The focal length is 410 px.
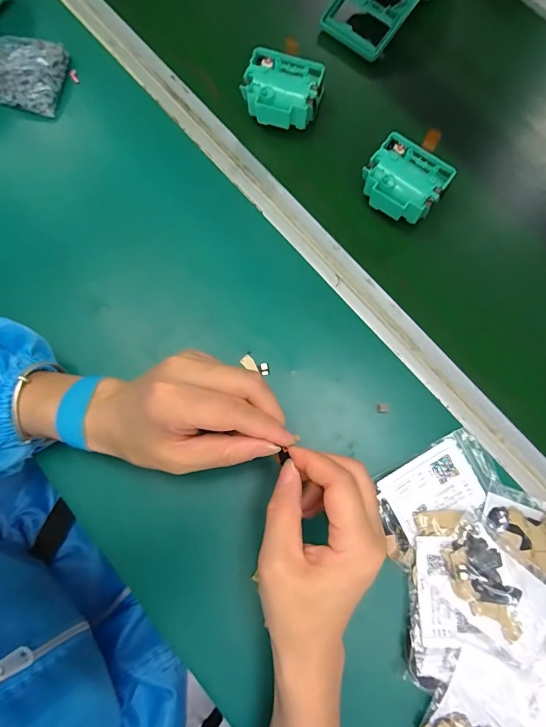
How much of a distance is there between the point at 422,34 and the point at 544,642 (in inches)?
23.79

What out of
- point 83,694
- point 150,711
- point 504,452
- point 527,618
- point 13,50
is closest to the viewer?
point 83,694

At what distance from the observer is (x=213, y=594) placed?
357mm

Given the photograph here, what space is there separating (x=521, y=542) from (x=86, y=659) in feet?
1.097

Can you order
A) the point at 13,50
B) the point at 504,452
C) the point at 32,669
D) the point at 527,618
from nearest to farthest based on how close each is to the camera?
the point at 32,669
the point at 527,618
the point at 504,452
the point at 13,50

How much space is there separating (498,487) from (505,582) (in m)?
0.074

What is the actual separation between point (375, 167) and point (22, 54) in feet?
1.197

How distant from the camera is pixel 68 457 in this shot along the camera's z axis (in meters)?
0.350

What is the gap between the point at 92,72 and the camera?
45.1cm

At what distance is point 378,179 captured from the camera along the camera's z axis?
385 mm

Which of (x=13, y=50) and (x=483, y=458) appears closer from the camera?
(x=483, y=458)

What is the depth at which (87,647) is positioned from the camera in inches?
10.77

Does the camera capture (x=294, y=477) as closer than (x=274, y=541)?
No

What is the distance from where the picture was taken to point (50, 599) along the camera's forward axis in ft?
0.925

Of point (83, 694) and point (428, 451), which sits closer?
point (83, 694)

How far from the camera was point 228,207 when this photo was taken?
438 mm

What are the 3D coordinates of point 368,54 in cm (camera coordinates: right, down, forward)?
(10.8, -33.9, 45.4)

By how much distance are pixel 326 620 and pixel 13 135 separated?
0.534m

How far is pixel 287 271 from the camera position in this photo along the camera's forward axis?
1.341 feet

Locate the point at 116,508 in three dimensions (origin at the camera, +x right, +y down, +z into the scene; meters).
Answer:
(-0.139, 0.133, 0.370)

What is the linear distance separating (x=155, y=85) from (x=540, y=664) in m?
0.630

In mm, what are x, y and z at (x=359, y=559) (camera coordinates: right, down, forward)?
(49, 110, 221)

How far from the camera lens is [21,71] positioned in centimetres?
42.2
